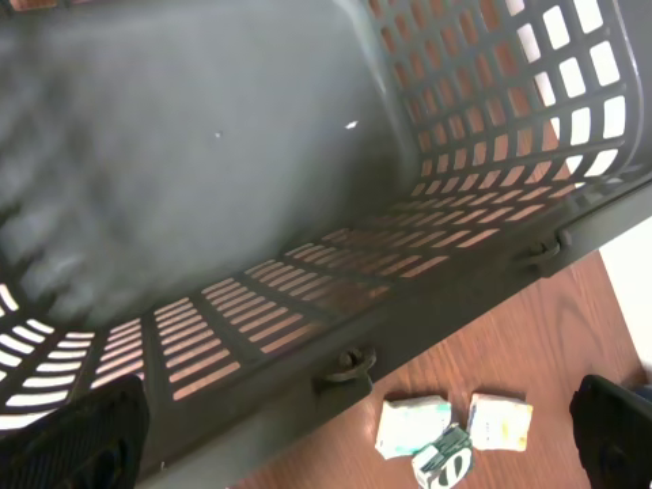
Along the camera's viewing axis, the spot at (313, 247) is 379 millimeters out.
Looking through the camera, the spot at (360, 135) is about 439 millimeters away.
Straight-line distance, the spot at (129, 457) to the spot at (649, 69): 304 millimeters.
The spot at (610, 232) lies at roughly 196 millimeters from the camera.
